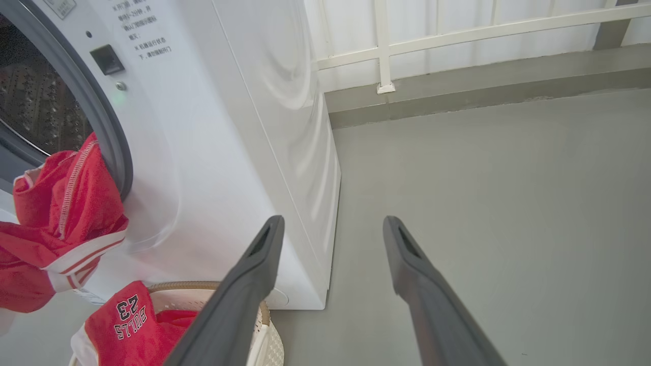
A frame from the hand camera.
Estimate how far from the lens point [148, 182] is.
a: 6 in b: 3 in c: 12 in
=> c: 12 in
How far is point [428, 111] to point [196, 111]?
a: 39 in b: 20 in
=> a: 39 in
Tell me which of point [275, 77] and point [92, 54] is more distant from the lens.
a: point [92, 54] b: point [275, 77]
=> b: point [275, 77]
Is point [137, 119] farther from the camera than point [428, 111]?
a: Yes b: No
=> b: No
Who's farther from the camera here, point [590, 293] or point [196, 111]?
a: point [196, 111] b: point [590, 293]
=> b: point [590, 293]
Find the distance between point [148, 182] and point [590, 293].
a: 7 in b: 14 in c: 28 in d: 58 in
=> c: 28 in
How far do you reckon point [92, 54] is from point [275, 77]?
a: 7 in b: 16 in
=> a: 7 in
